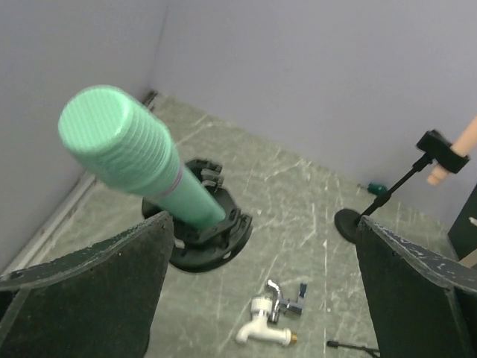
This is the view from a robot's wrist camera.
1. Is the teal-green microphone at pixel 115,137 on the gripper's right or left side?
Left, that's it.
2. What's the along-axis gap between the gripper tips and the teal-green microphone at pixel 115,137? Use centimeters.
Looks like 2.3 cm.
